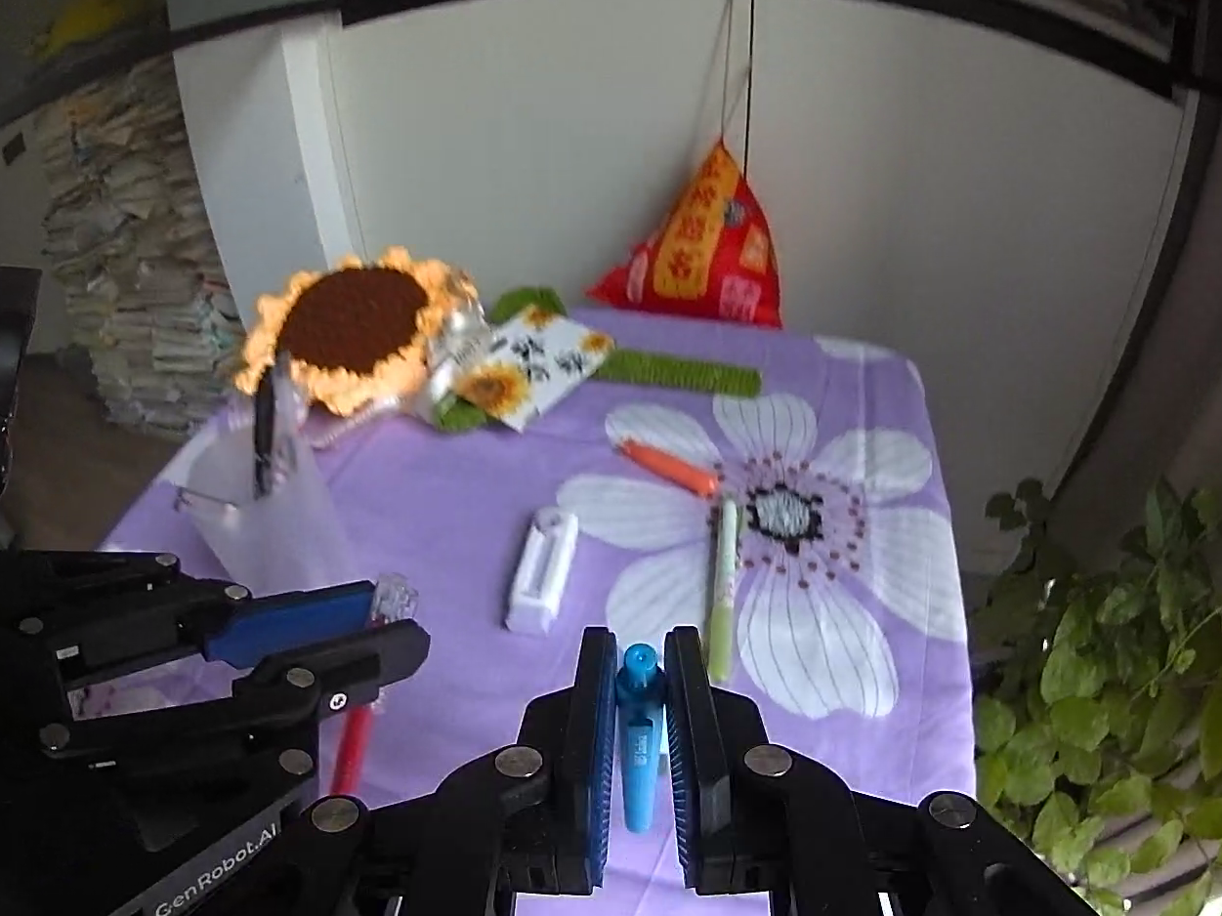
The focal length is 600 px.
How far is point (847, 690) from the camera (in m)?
0.268
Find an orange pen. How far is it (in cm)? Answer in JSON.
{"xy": [689, 477], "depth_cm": 36.4}
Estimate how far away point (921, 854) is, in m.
0.061
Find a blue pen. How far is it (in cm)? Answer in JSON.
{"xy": [640, 684], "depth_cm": 11.7}
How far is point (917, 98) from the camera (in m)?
0.481
